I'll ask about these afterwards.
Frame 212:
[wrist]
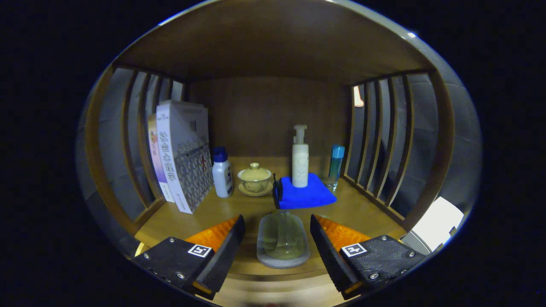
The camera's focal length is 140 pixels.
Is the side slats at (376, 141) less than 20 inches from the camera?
Yes.
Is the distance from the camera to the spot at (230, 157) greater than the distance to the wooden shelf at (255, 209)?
Yes.
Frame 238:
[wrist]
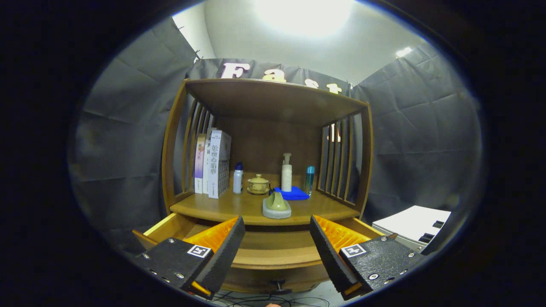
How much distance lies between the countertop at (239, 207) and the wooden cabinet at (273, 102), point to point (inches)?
15.2 inches.
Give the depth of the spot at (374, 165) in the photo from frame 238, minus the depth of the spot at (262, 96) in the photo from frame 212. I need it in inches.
24.4 inches.
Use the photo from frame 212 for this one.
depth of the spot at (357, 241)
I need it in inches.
2.9 inches.
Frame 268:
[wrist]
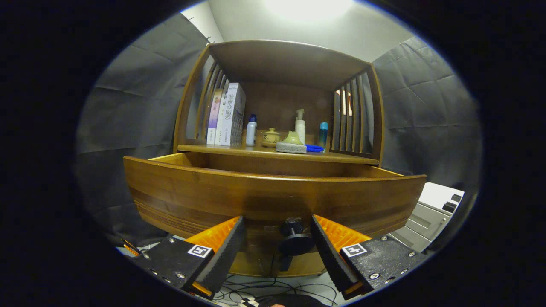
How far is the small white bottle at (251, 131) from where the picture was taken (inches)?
19.4 inches.
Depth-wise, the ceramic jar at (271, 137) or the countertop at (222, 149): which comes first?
The countertop.
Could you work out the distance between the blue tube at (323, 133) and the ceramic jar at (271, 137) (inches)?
8.8 inches.
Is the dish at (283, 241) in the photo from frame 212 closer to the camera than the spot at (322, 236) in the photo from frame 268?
No.
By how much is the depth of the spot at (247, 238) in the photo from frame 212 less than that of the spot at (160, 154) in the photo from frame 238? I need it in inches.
18.8 inches.
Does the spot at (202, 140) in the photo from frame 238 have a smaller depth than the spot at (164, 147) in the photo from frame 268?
Yes.
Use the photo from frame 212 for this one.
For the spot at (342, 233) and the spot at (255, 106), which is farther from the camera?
The spot at (255, 106).
